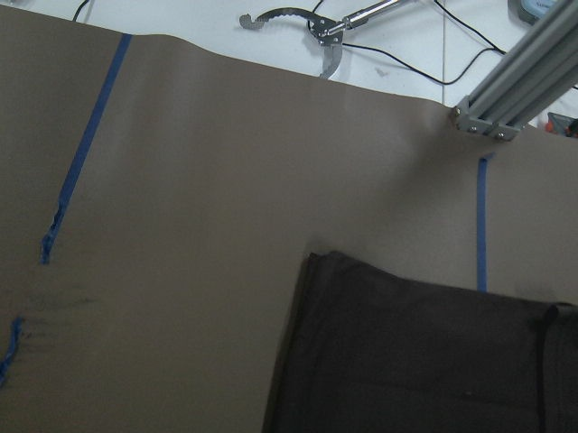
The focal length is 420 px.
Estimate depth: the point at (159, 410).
0.328 m
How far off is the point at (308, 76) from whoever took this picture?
0.462 m
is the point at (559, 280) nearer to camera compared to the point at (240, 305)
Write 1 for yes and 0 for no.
0
